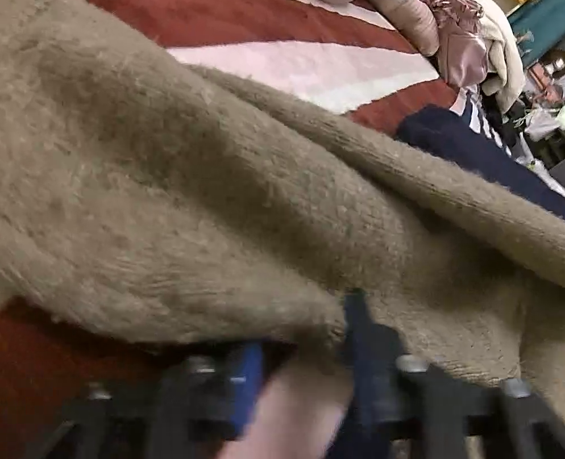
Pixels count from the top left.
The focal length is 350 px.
Prompt: What is the distance between the camera and point (128, 304)?
A) 8.4 cm B) 20.4 cm C) 31.9 cm D) 13.1 cm
Response: A)

Prompt: Which of point (98, 125) and point (281, 101) is the camera farther from?
A) point (281, 101) B) point (98, 125)
Response: A)

Prompt: I'd like to know which is nearer the camera: point (142, 90) or point (376, 84).
A) point (376, 84) B) point (142, 90)
Response: B)

Prompt: Does the gap between the lens and point (112, 9) exceed 30 cm?
A) No B) Yes
Response: A)

Prompt: Estimate the camera's range to point (544, 138).
A) 194.1 cm B) 133.8 cm
Response: B)

